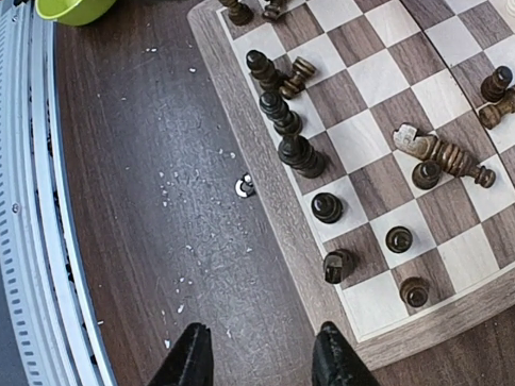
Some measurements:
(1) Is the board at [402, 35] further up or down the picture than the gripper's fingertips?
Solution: The board at [402, 35] is further up in the picture.
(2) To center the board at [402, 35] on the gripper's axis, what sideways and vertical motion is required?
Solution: The move is 9.4 cm to the right and 6.6 cm up.
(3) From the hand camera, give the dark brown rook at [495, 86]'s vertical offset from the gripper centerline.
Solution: Just 4.8 cm up.
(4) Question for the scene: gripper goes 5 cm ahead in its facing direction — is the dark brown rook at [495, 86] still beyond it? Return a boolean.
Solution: true
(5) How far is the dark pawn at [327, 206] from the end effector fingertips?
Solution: It measures 8.6 cm.
